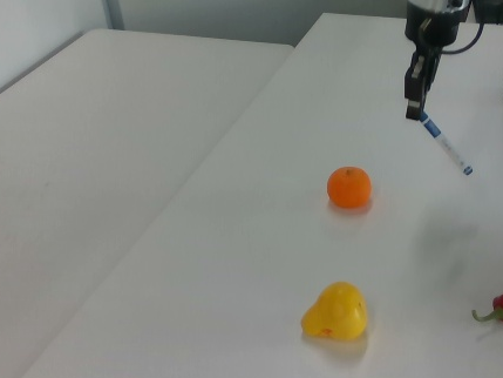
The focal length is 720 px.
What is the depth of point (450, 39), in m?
1.010
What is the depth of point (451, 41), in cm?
101.5
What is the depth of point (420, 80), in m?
1.012
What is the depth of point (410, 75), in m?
1.015
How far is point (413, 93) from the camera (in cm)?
105.7
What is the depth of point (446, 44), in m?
1.010
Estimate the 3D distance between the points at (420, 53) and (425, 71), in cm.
3.0
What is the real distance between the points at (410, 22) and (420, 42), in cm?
3.1
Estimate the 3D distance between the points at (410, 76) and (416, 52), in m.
0.038
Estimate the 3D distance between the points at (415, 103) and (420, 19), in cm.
13.8
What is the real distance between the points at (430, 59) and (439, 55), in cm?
2.8
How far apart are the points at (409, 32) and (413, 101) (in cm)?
11.0
